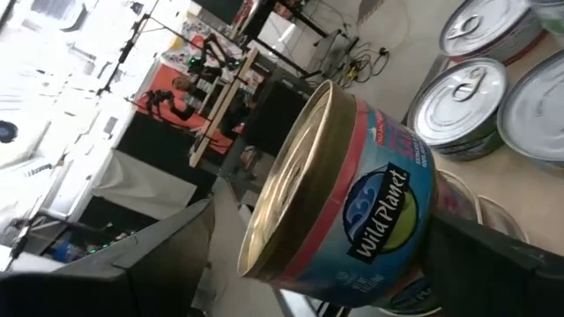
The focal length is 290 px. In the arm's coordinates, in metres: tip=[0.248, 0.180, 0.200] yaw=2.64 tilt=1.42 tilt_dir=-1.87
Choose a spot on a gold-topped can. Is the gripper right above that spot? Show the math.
Gold-topped can: pixel (352, 198)
Where the gripper would land: (492, 314)
Gap right in the picture ≈ 0.021 m, ignoring height (the point only appears left of the landing spot because of the viewpoint)
Gap up in the picture ≈ -0.013 m, ignoring height (the point only appears above the landing spot because of the viewpoint)
Picture right, in the arm's axes = (cos(yaw), sin(yaw)) = (cos(2.64), sin(2.64)) = (-0.877, 0.481)
Picture up, in the arm's axes = (-sin(yaw), cos(yaw)) = (-0.481, -0.877)
Move = gap right * picture right + gap up * picture up = 0.021 * (-0.877, 0.481) + (-0.013) * (-0.481, -0.877) = (-0.012, 0.022) m
Goal = tip + move = (0.248, 0.180) + (-0.012, 0.022) = (0.236, 0.202) m
Length of the move = sqrt((-0.012)^2 + 0.022^2) = 0.025 m
Lined up (within 0.02 m)? 0.025 >= 0.02, so no
